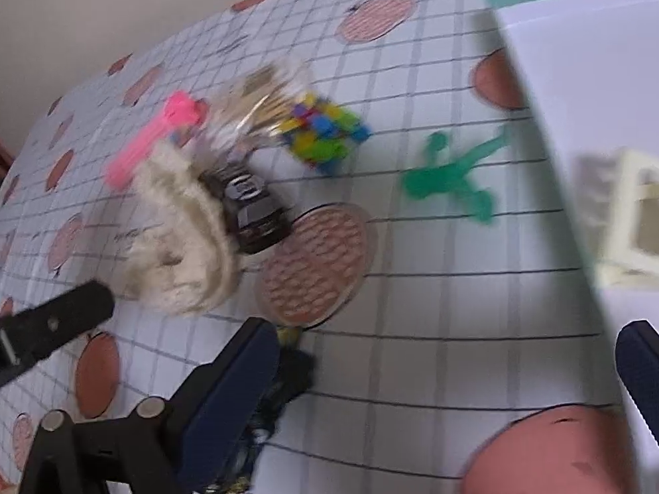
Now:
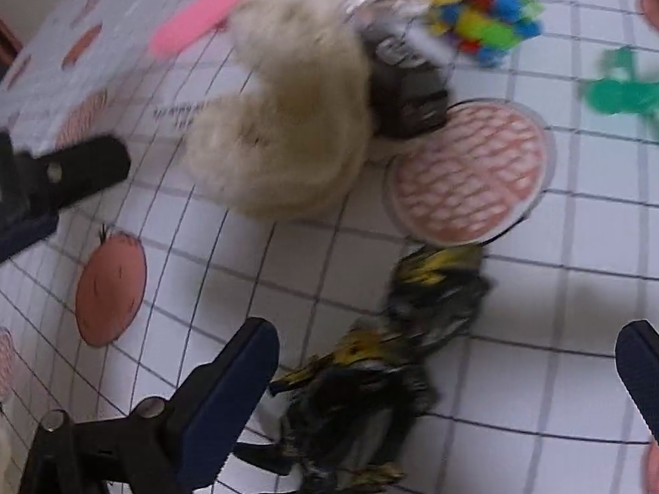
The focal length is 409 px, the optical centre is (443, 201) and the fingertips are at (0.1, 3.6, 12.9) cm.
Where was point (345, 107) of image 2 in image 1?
[206, 239]
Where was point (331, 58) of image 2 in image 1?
[189, 206]
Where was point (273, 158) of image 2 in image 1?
[175, 276]
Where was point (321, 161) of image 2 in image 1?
[200, 278]
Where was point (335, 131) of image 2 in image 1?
[203, 256]
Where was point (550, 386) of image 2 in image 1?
[371, 431]
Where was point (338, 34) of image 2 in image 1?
[190, 189]
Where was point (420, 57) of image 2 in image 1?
[256, 189]
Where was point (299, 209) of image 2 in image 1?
[201, 309]
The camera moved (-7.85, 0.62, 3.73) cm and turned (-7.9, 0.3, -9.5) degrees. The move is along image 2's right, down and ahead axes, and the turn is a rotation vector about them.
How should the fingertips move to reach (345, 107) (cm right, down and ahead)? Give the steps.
Same point in image 1: (206, 239)
Lens distortion: too large to triangulate
Depth: about 12.7 cm
Right of the camera: about -3.2 cm
Down from the camera: about -3.0 cm
From the fingertips = (right, down, depth) - fingertips = (-3.2, -3.0, 12.7) - (0.1, 3.6, 12.9) = (-3.3, -6.6, -0.2) cm
Between the fingers? no
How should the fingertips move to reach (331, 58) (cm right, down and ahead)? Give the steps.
Same point in image 1: (189, 206)
Lens distortion: too large to triangulate
Depth: about 11.7 cm
Right of the camera: about -3.4 cm
Down from the camera: about -4.4 cm
From the fingertips = (right, down, depth) - fingertips = (-3.4, -4.4, 11.7) - (0.1, 3.6, 12.9) = (-3.5, -8.0, -1.2) cm
Between the fingers? no
